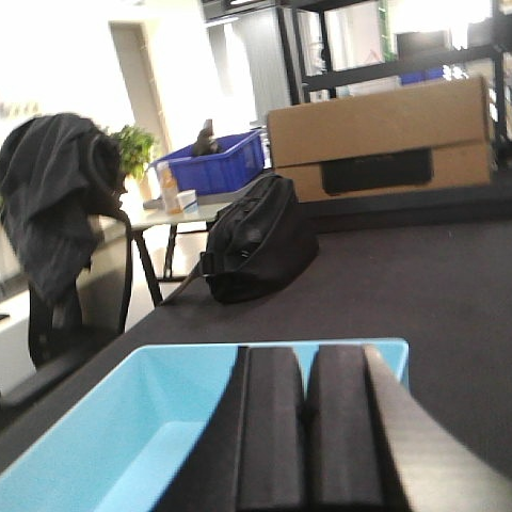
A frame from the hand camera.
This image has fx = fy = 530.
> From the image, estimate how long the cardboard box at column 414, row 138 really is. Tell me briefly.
Best guess, 46.5 centimeters.
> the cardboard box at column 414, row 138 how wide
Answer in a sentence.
That'd be about 21.2 centimeters.
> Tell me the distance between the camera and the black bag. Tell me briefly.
91.8 centimeters or so.
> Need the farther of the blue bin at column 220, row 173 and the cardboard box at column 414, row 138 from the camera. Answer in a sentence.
The blue bin is further away.
